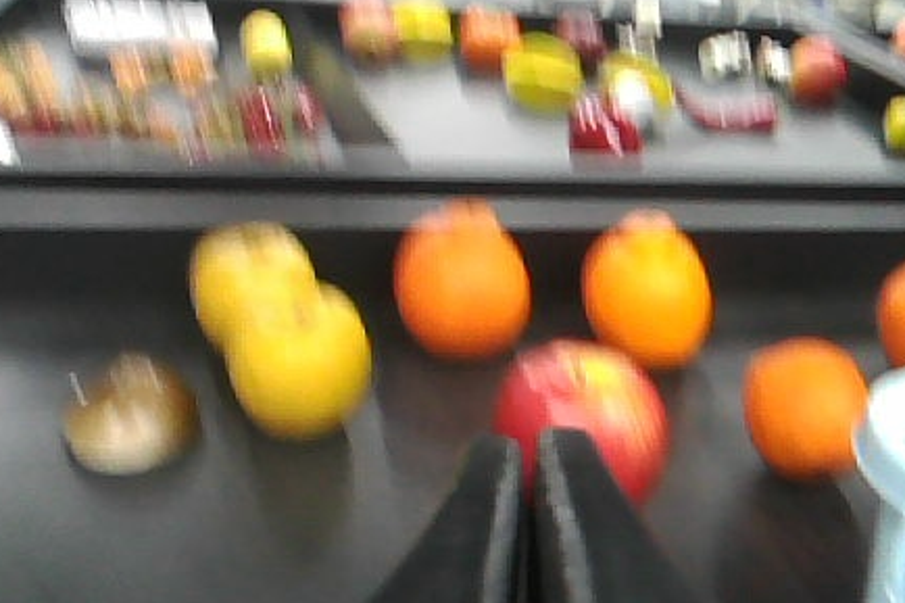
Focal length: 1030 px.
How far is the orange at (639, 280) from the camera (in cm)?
72.1
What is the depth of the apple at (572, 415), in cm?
55.4
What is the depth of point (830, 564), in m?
0.559
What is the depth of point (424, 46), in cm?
152.9
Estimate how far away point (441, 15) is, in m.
1.537
